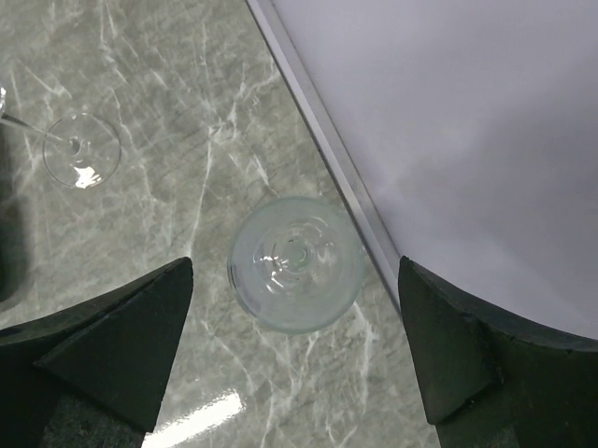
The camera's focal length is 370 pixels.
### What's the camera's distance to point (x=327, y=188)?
approximately 358mm

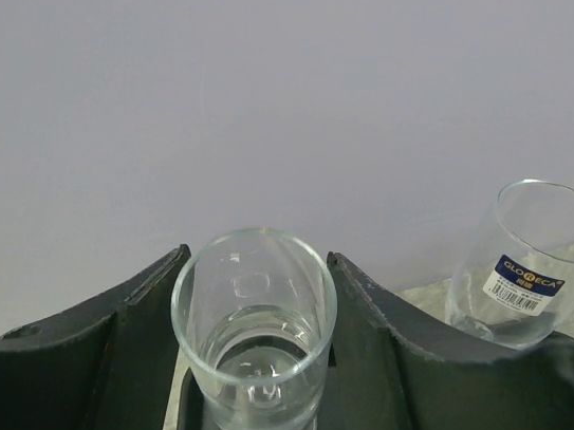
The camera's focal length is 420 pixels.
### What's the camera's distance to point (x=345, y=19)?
approximately 209mm

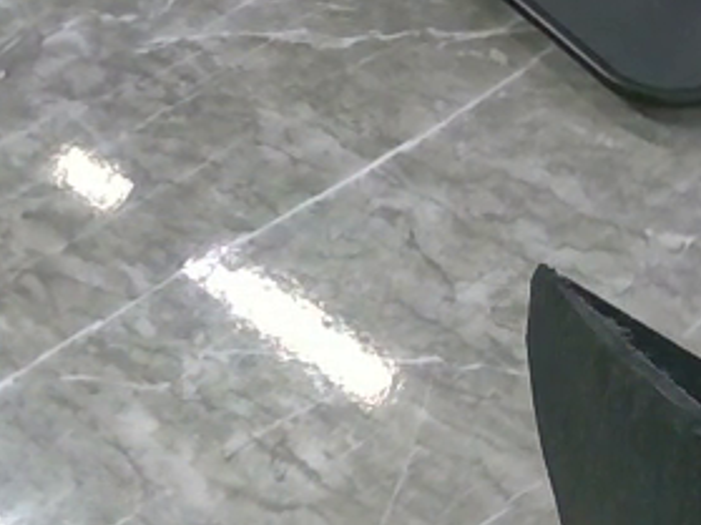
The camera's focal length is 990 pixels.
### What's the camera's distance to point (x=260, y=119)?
approximately 427mm

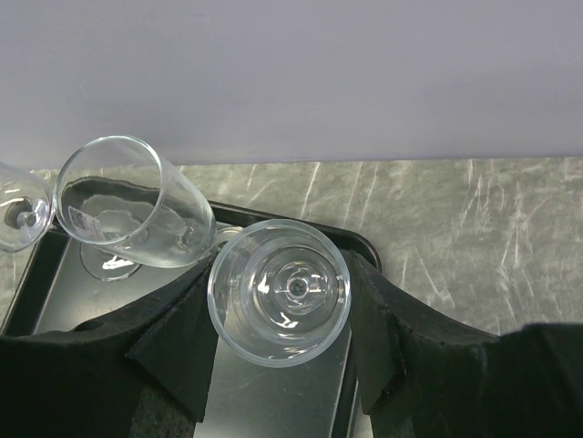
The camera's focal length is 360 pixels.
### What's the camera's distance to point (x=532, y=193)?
approximately 364mm

